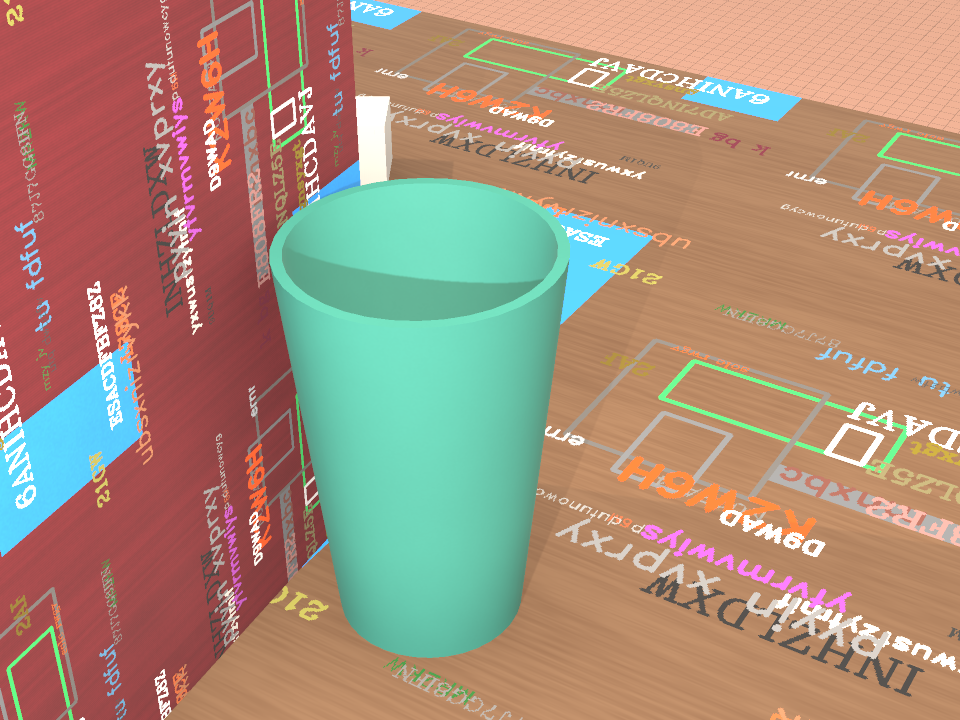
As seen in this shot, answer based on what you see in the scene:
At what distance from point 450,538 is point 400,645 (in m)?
0.044

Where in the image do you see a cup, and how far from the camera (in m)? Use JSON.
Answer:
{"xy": [424, 396], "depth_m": 0.356}

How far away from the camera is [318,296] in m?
0.398

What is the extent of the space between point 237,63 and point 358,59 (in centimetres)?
40.8

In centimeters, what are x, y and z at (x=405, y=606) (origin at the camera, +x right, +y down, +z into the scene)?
(-1.9, 6.4, 40.3)

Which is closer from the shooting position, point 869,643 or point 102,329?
point 102,329

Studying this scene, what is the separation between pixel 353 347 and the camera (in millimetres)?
351

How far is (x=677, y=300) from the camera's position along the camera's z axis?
565 mm

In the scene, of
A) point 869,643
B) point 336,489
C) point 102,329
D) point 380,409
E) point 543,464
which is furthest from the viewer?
point 543,464

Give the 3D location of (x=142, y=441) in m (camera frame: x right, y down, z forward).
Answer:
(-0.078, 0.019, 0.356)

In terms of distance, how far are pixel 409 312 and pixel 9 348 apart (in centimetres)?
13.5

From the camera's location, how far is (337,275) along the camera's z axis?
403mm

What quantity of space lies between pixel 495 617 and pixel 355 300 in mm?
93

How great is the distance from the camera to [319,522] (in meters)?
0.447

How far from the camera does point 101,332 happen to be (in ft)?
1.088

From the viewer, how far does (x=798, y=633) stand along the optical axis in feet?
1.383

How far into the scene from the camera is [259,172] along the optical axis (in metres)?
0.372

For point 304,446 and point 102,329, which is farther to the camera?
point 304,446
